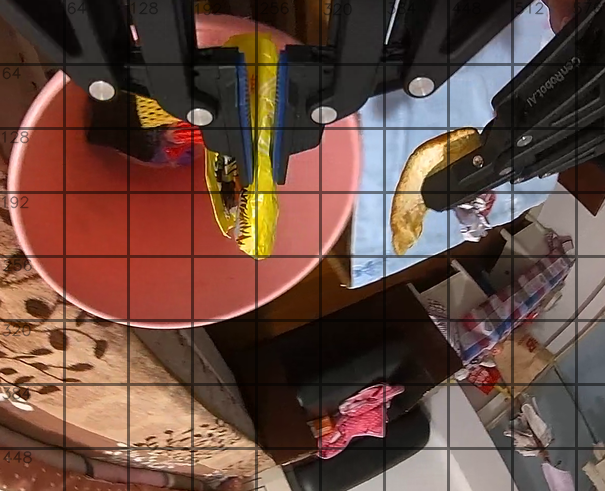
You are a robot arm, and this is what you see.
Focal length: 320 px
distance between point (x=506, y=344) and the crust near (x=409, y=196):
76.8 inches.
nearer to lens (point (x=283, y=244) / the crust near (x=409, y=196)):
The crust near (x=409, y=196).
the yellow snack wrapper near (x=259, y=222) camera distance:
5.1 inches.
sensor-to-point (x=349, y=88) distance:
2.8 inches.
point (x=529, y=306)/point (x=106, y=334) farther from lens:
Point (x=529, y=306).
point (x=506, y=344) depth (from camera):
61.3 inches.
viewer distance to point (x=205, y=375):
25.6 inches.
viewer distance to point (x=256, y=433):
41.0 inches.
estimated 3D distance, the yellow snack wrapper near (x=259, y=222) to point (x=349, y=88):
2.9 inches.
